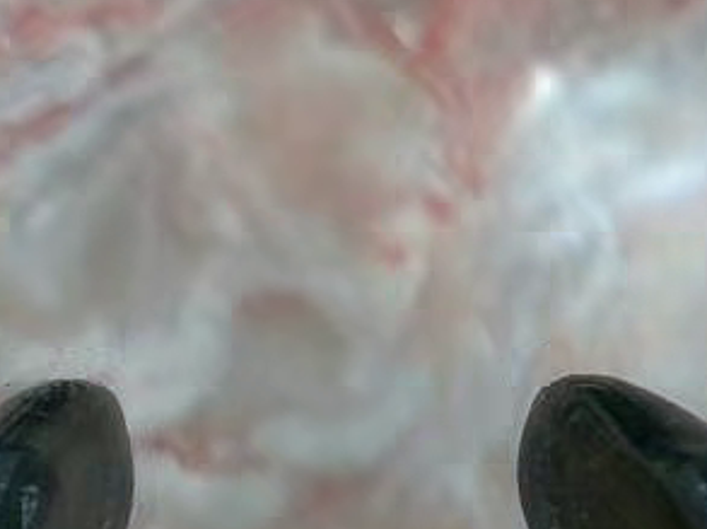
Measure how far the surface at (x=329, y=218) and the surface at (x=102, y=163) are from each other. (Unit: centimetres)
Somewhere around 15.6 cm.
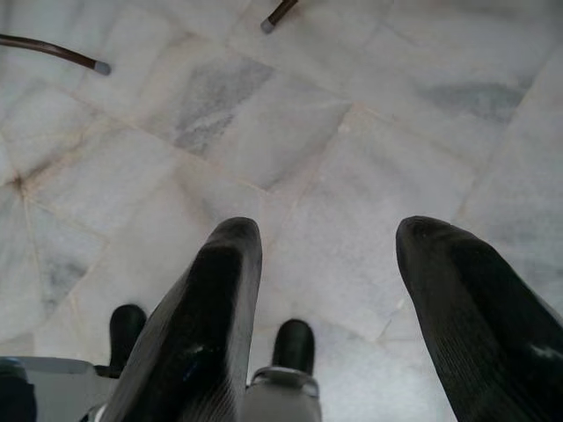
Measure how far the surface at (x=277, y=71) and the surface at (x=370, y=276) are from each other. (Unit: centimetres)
Somewhere around 46.3 cm.
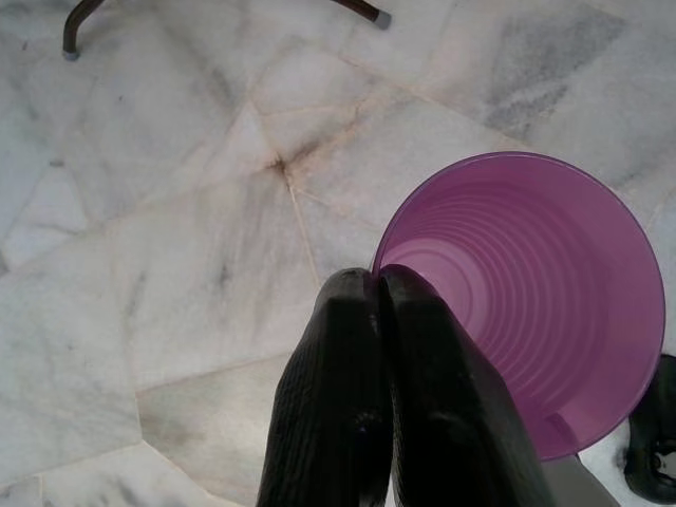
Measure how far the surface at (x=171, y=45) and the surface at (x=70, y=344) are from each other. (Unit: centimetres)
Somewhere around 60.7 cm.
